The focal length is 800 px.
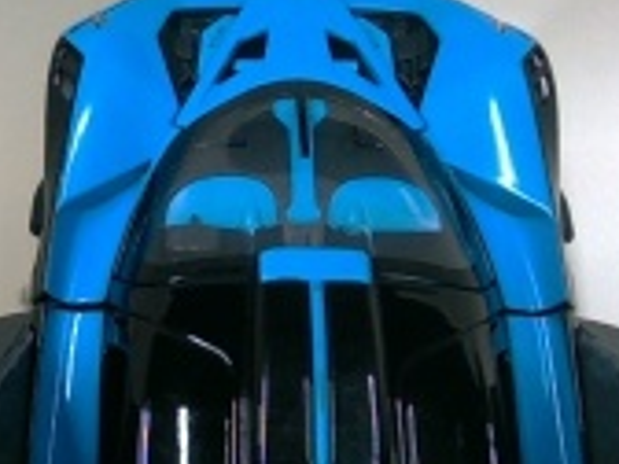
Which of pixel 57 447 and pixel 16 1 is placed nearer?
pixel 57 447

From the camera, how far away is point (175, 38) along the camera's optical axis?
0.338 ft

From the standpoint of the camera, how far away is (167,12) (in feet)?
0.345

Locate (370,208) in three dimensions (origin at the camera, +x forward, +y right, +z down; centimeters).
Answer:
(9.2, 0.7, -0.3)

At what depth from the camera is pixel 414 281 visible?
88 mm

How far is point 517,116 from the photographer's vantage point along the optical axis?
0.100 meters

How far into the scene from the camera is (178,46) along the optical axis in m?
0.102

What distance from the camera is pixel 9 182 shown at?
19.3 centimetres

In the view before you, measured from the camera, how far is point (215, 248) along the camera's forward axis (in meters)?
0.088

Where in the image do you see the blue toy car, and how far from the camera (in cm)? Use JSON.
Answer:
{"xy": [303, 344], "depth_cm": 8.3}

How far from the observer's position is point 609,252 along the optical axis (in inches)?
7.49

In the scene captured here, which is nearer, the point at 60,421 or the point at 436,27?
the point at 60,421

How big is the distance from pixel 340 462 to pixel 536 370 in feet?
0.083

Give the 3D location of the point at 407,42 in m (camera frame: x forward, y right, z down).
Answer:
(0.106, 0.012, -0.024)

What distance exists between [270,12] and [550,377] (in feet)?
0.181

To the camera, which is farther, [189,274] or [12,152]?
[12,152]

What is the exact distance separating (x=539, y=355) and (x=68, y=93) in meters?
0.063

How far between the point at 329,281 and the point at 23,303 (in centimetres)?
12.3
